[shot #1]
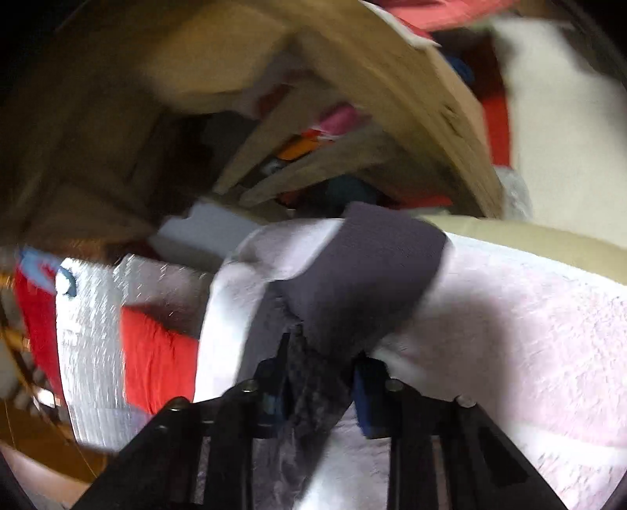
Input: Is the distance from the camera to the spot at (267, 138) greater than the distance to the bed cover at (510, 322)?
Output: yes
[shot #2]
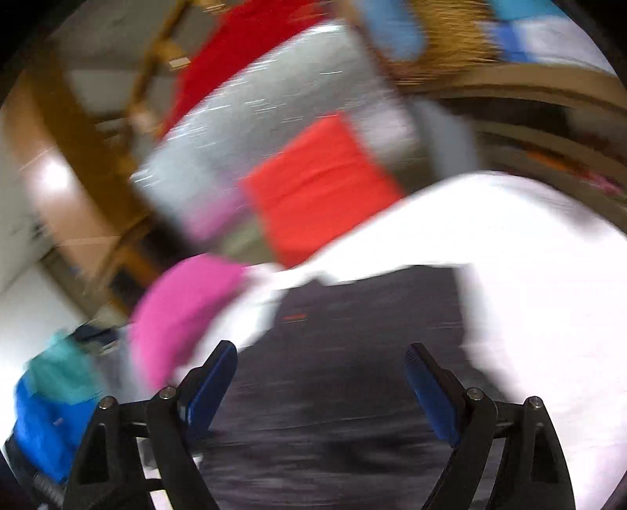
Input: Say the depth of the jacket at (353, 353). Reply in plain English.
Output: The depth is 0.316 metres.
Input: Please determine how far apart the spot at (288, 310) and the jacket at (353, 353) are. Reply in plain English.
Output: That's roughly 0.205 metres.
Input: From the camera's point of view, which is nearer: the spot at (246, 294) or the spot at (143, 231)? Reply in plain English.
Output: The spot at (246, 294), it seems.
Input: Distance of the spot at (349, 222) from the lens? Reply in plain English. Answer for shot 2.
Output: 0.649 metres from the camera.
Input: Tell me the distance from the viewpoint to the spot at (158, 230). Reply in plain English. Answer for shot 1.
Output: Around 0.725 metres.
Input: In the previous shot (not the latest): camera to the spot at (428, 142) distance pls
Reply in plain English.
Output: Close to 0.207 metres.
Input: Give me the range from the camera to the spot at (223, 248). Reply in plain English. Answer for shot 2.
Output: 1.002 metres, roughly.
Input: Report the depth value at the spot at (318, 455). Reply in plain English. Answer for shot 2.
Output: 0.214 metres or so.
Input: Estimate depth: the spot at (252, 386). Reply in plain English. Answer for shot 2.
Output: The camera is 0.378 metres from the spot at (252, 386).
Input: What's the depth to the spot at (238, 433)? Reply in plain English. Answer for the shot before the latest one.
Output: Its depth is about 0.057 metres.
